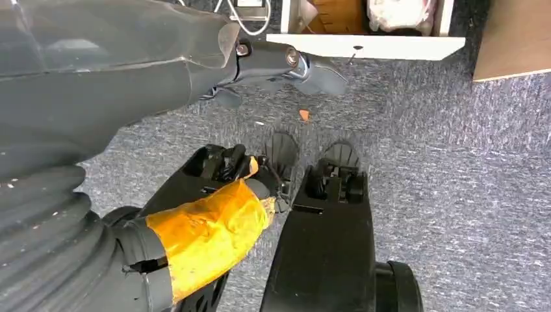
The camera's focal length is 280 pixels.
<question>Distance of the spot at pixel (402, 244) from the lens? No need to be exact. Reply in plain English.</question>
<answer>31 inches or so.</answer>
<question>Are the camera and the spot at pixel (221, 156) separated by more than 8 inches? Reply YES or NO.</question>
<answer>YES</answer>
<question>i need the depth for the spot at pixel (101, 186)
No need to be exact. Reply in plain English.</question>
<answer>I'd say 40 inches.</answer>
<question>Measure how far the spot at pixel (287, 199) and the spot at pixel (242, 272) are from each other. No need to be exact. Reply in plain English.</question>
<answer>Around 15 inches, point to point.</answer>
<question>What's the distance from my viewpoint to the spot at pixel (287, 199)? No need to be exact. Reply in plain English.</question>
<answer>It's 33 inches away.</answer>
